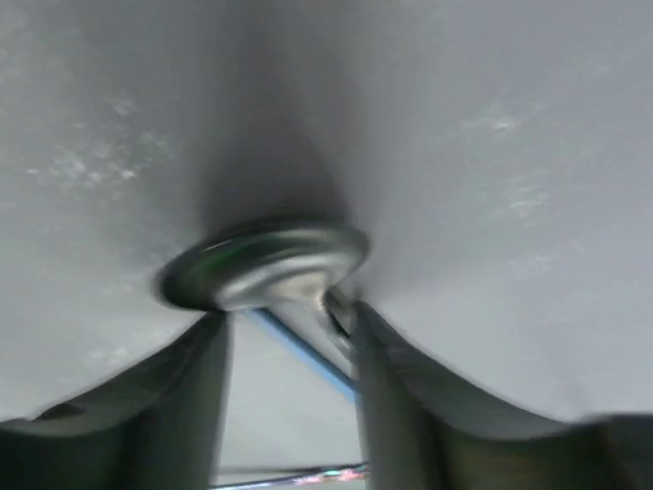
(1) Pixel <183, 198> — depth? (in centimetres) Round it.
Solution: 12
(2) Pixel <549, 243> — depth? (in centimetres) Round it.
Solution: 14
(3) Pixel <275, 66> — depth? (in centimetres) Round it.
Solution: 9
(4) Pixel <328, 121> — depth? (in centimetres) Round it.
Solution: 10
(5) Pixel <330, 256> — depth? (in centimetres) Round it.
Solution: 13
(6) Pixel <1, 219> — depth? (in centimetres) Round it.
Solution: 11
